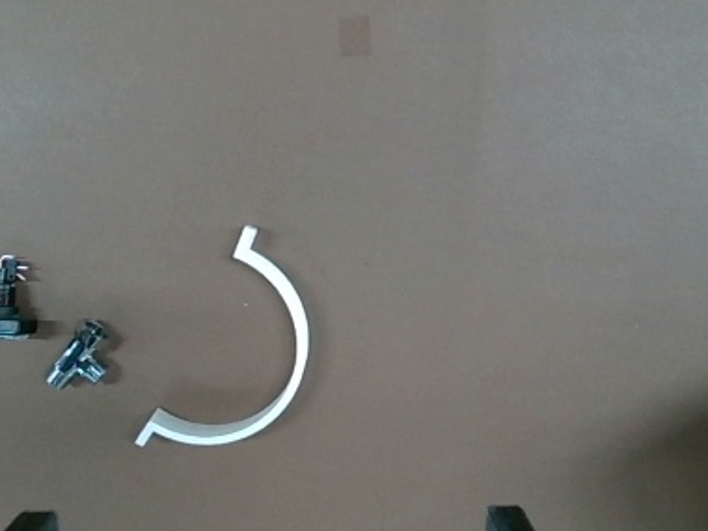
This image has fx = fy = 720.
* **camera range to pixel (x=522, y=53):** 54.6 centimetres.
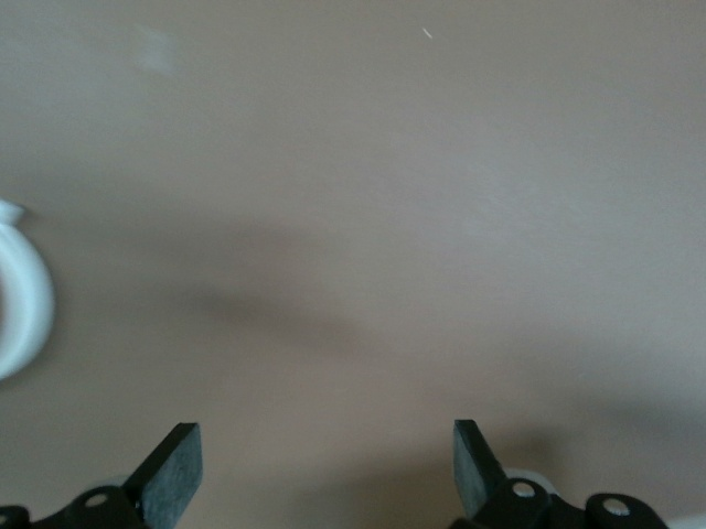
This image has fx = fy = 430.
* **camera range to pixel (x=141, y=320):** 36.2 centimetres.
